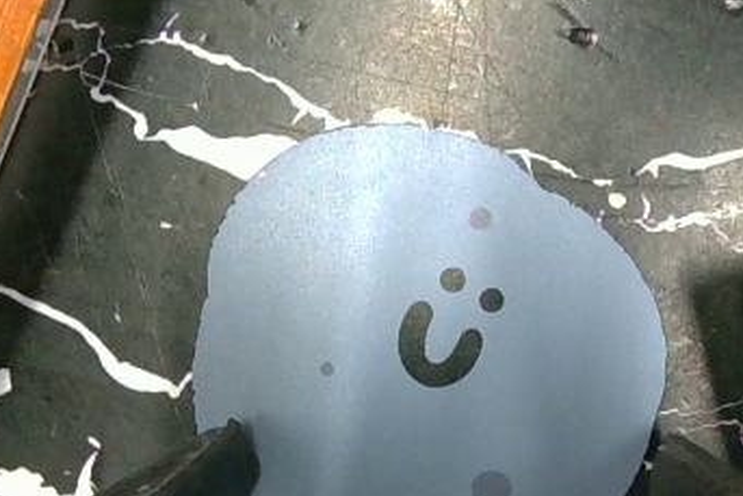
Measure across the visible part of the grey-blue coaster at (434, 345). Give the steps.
Real size: about 8.2 cm
Edge pixels: (208, 285), (637, 465)
Size in pixels = sqrt((637 - 208)^2 + (465 - 285)^2) = 465 px
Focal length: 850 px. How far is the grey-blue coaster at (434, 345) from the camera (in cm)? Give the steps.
Distance from the camera = focal length * real size / size in pixels = 850 * 8.2 / 465 = 15.0 cm
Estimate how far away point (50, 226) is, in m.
0.148
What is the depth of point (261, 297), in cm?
14.8
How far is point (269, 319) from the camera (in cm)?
14.9
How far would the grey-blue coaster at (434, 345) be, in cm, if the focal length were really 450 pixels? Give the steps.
Distance from the camera = focal length * real size / size in pixels = 450 * 8.2 / 465 = 7.9 cm
